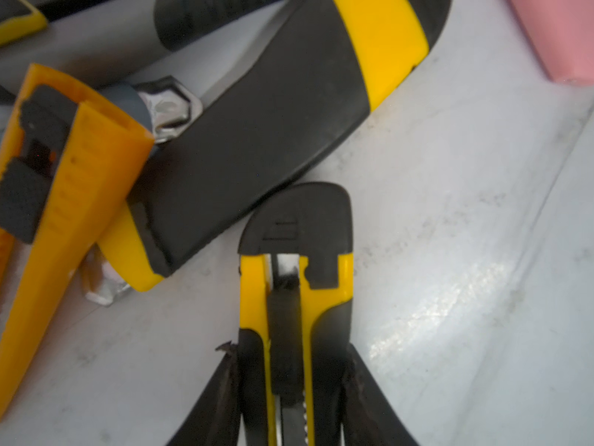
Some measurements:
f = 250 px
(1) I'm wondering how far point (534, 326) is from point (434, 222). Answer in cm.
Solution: approximately 5.4 cm
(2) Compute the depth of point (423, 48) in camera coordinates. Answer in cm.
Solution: approximately 7.4 cm
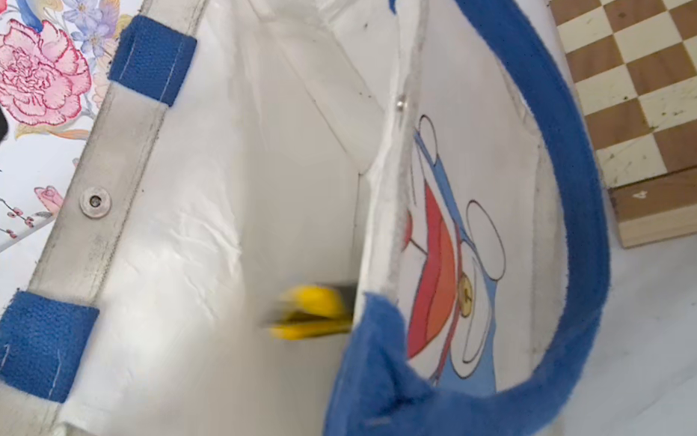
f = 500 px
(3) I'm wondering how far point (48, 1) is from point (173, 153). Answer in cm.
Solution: approximately 40.9 cm
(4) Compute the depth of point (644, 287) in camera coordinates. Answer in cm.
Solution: approximately 31.7 cm
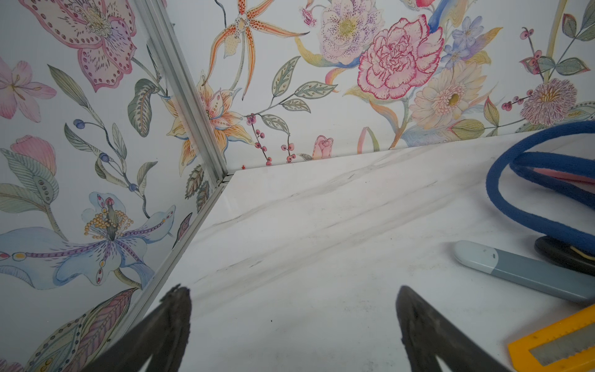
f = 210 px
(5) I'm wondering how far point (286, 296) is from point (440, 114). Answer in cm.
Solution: approximately 45.7 cm
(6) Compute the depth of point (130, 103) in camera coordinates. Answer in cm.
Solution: approximately 34.1 cm
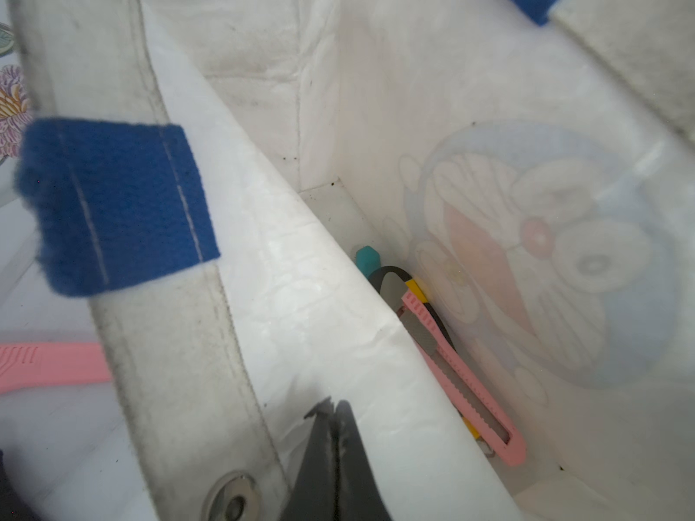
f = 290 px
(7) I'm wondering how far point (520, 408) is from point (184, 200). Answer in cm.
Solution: approximately 26.8 cm
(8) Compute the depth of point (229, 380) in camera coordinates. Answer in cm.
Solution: approximately 8.3 cm
